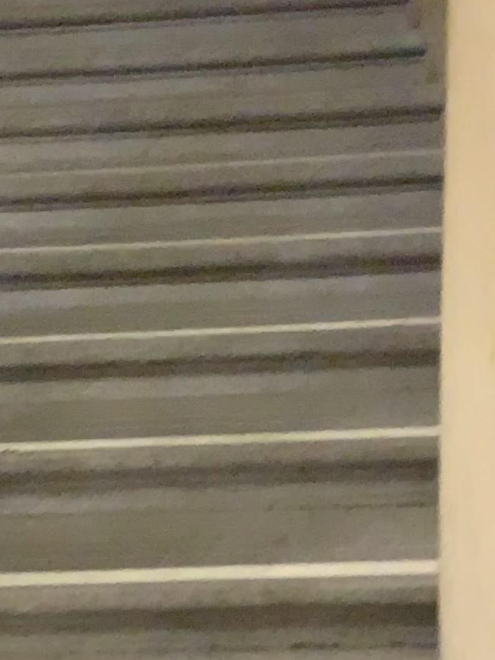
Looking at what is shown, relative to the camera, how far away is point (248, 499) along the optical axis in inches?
97.0

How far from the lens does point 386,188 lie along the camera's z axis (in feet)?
11.0

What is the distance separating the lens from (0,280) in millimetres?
3013

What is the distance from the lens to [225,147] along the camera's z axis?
3.53m

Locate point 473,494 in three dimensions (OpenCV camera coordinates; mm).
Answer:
(298, 218, 1645)

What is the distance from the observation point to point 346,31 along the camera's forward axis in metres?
4.09

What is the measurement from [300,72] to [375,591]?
2.11m

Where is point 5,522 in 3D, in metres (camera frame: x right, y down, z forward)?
(-0.48, 0.39, 2.40)

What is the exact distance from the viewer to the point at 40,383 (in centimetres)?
273

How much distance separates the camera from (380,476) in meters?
2.51

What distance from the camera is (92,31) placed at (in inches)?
161

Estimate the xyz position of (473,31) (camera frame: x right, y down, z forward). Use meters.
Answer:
(0.27, -0.36, 1.54)

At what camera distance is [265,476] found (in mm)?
2508
